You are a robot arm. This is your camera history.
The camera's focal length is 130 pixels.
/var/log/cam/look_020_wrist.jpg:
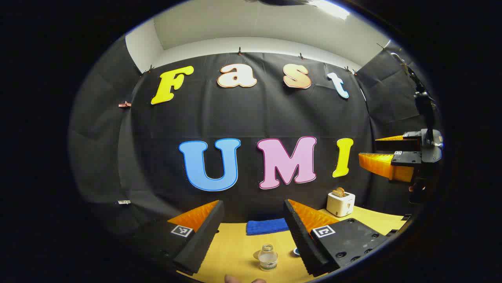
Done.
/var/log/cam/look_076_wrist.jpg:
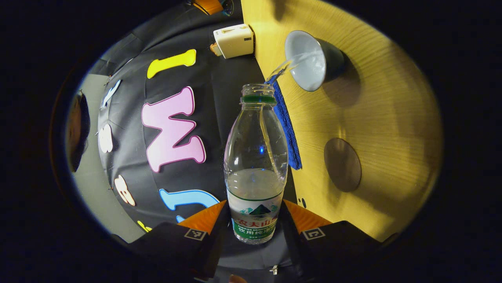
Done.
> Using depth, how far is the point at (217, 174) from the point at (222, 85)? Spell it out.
Thirty-nine centimetres
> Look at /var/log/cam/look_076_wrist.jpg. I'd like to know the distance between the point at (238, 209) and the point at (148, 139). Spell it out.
Fifty-three centimetres
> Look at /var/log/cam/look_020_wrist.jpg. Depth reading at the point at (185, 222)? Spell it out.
Eight centimetres
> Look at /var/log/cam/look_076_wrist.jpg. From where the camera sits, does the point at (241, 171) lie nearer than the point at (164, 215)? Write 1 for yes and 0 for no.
1
